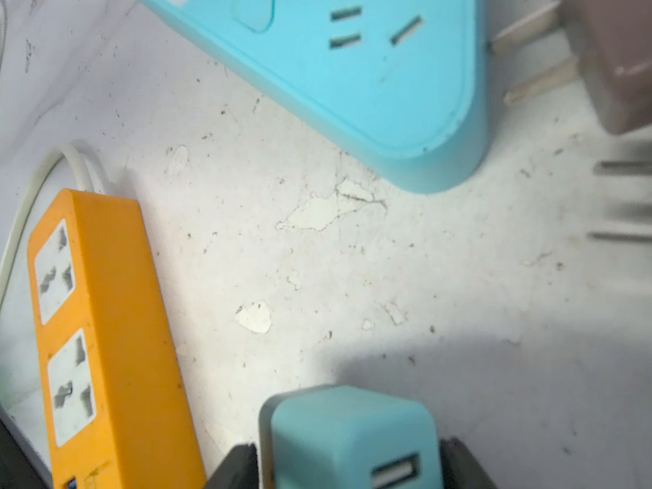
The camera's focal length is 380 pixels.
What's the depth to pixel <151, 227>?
191mm
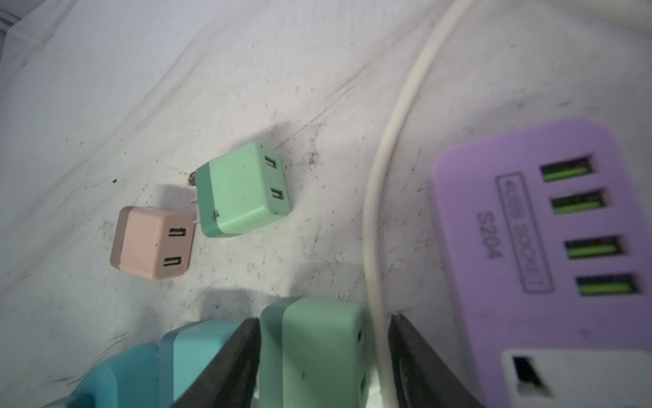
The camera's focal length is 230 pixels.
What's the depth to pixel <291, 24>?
156mm
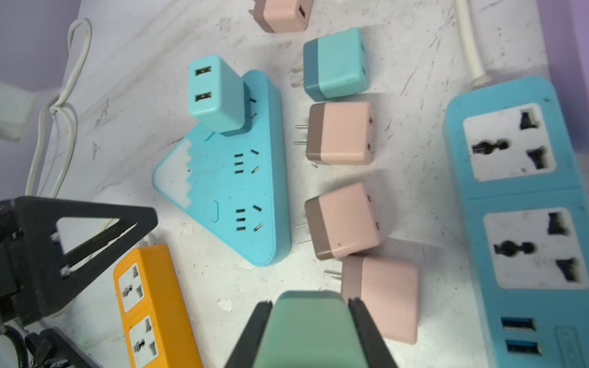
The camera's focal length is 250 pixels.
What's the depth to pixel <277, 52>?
244mm
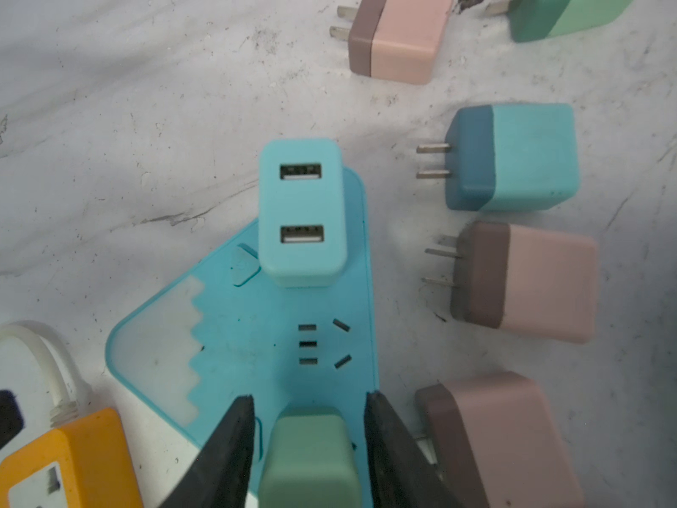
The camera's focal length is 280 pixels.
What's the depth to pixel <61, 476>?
128mm
